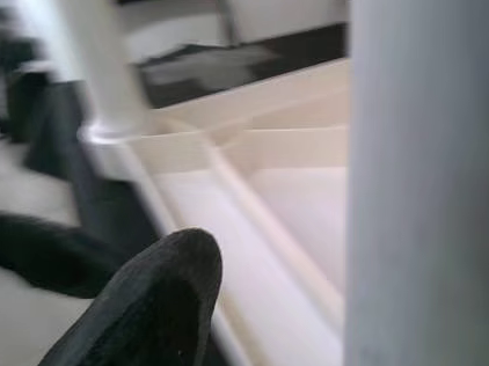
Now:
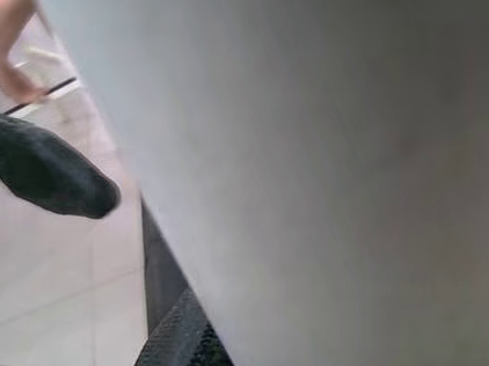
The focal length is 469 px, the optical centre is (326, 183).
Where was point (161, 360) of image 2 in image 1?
on the gripper
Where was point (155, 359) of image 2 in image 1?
on the gripper
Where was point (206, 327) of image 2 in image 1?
on the gripper
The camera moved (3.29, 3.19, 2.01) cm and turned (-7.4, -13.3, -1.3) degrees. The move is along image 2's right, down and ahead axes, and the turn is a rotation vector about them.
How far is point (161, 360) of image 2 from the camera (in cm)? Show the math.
Same point in image 1: it moves with the camera, so can't triangulate
Depth by eye ≈ 6.1 cm
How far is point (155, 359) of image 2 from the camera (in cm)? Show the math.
Same point in image 1: it moves with the camera, so can't triangulate
Depth by eye ≈ 6.1 cm
